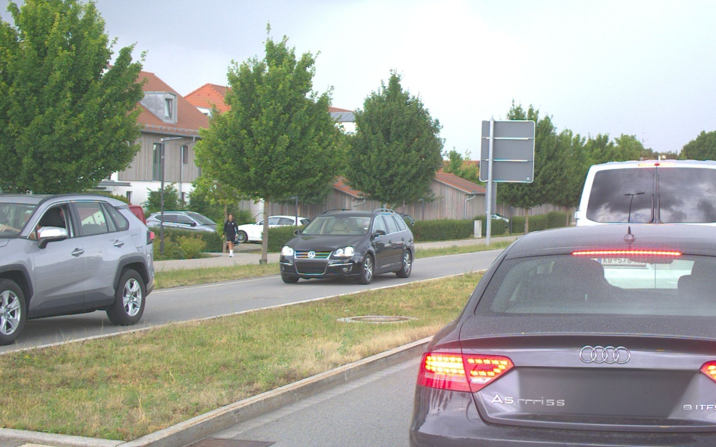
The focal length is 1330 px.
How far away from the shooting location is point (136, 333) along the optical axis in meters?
14.5

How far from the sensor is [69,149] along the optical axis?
27651 millimetres

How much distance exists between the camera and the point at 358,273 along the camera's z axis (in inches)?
999

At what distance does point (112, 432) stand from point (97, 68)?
68.1 feet

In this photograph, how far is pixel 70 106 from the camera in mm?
27875

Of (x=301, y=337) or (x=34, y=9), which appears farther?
(x=34, y=9)

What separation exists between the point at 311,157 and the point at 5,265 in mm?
25634

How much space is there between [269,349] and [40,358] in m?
2.26

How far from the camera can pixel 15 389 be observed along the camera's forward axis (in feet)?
33.5

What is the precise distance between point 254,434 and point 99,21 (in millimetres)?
21585

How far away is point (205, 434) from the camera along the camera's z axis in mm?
8625

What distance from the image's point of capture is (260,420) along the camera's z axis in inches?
369

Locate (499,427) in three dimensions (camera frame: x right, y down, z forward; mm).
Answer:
(540, 775, 5093)

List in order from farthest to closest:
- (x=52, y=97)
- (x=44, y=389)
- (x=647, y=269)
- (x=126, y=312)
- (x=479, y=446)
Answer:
(x=52, y=97), (x=126, y=312), (x=44, y=389), (x=647, y=269), (x=479, y=446)

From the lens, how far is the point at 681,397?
4922 millimetres

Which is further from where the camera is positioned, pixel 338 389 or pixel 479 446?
pixel 338 389

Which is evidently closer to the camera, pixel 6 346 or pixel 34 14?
pixel 6 346

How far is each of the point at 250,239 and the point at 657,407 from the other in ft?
175

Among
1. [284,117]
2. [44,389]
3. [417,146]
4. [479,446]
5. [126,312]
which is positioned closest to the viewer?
[479,446]

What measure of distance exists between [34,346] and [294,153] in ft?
82.1

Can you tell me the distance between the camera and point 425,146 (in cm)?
5082

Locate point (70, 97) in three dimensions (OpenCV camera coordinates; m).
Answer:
(-6.02, -2.62, 27.89)

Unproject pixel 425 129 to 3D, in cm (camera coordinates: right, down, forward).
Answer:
(259, -356, 5084)
